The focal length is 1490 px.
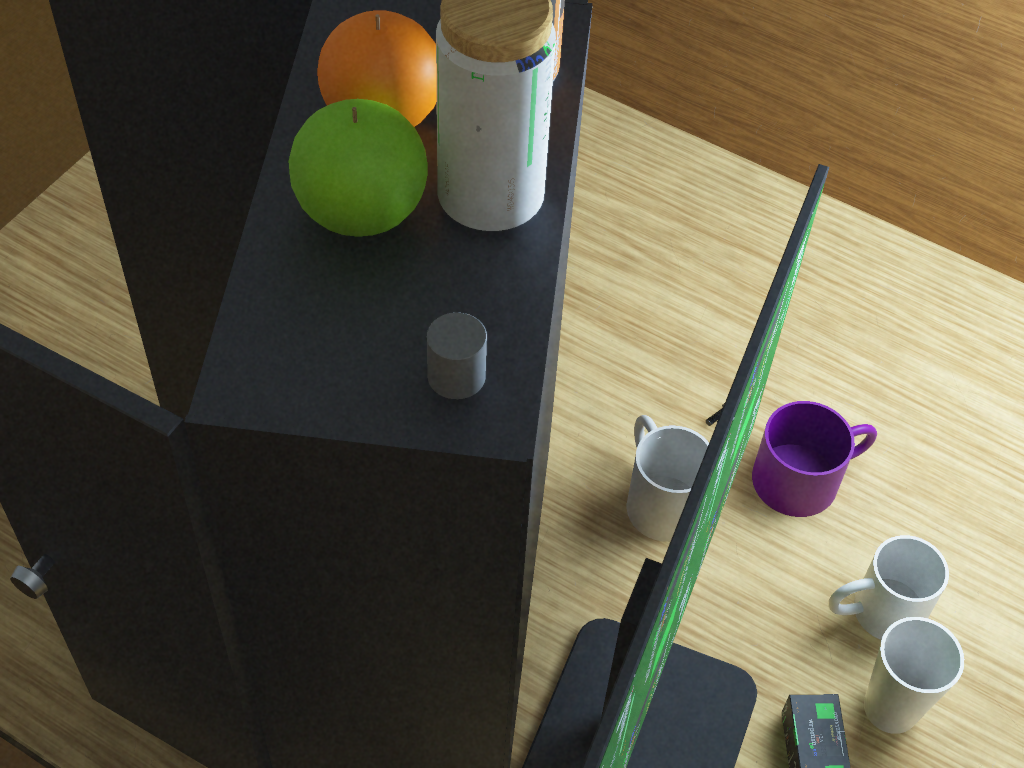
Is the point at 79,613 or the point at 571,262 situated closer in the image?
the point at 79,613

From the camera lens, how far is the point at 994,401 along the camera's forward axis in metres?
1.540

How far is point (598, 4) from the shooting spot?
66.57 inches

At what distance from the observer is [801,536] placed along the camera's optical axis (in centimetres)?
143.7

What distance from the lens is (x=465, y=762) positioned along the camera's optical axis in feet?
3.812

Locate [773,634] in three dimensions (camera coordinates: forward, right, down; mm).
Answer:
(1374, 242, 231)

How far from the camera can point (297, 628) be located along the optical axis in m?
1.005

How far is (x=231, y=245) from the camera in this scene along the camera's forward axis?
4.143 feet

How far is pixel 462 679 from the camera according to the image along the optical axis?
40.94 inches

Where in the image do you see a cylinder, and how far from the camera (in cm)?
(456, 355), 80.2 cm

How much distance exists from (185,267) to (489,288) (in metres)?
0.486

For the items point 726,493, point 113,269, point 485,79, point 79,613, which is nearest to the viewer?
point 485,79

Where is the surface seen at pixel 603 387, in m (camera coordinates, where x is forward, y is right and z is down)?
(1.534, 0.094, 0.004)

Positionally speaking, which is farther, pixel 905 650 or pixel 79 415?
pixel 905 650

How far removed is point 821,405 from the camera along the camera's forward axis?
4.711ft

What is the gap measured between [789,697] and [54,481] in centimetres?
66.9

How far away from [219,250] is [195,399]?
1.525 ft

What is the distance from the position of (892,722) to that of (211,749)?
23.02 inches

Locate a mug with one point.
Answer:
(903,575)
